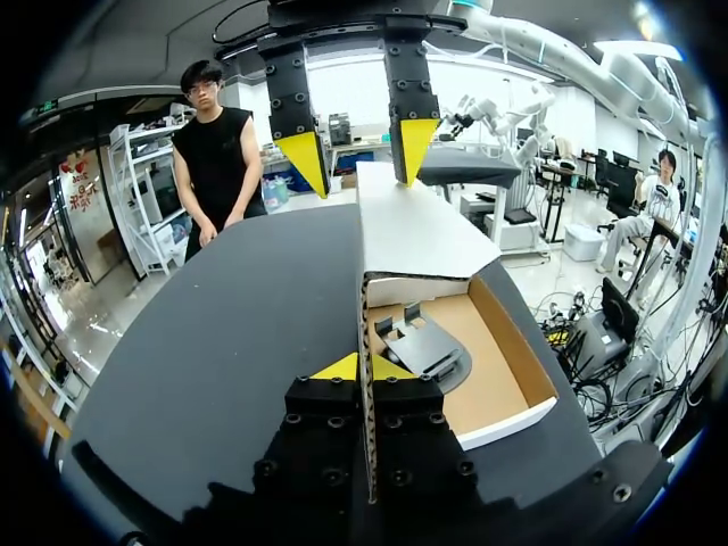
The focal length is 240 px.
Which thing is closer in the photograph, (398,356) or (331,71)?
(398,356)

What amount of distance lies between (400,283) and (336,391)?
7.53 inches

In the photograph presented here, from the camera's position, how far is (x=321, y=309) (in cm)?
30.1

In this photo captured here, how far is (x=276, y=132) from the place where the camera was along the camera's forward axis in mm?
95

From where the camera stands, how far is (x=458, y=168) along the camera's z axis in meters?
1.155

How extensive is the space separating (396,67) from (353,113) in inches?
188.79

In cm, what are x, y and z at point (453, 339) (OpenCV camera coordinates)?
(7.6, 6.3, 19.4)

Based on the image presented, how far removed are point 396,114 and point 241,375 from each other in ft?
0.884

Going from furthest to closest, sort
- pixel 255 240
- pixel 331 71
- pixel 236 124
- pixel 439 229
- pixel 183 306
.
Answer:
1. pixel 331 71
2. pixel 236 124
3. pixel 255 240
4. pixel 183 306
5. pixel 439 229

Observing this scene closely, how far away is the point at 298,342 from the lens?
25.6 centimetres

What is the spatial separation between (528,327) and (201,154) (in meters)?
1.302

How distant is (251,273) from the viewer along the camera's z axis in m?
0.402

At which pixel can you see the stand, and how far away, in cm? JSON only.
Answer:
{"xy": [422, 347], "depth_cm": 19.2}

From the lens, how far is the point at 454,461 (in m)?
0.046

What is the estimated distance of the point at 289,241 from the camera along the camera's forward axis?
1.629 ft

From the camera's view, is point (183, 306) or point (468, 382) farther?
point (183, 306)

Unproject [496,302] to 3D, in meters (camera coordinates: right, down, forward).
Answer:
(0.135, 0.036, 0.222)

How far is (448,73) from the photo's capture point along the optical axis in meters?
3.309
